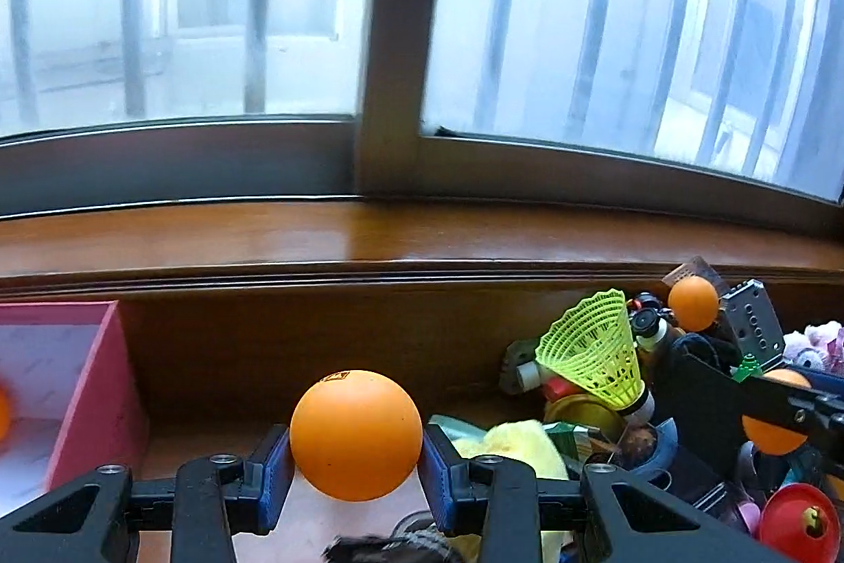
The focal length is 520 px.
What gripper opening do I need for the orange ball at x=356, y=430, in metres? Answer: I'd say 0.035 metres.
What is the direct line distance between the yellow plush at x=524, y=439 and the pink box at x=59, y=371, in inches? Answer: I get 10.2 inches.
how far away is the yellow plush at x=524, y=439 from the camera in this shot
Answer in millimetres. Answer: 233 millimetres, roughly.
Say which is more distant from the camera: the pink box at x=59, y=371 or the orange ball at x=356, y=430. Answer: The pink box is farther.
